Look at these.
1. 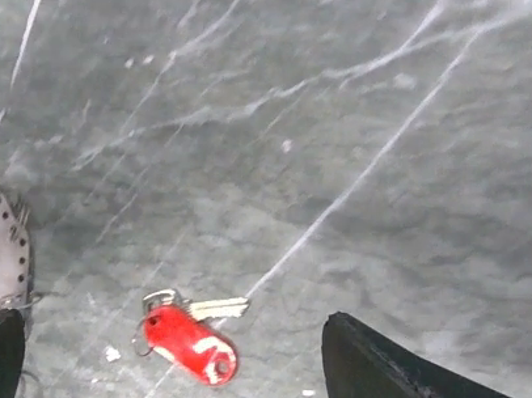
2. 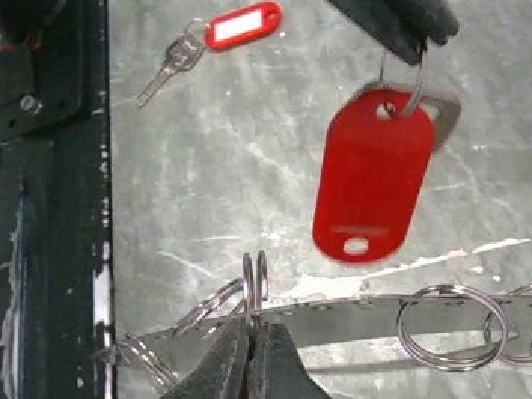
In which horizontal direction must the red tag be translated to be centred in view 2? Left
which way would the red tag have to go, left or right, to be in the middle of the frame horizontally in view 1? Right
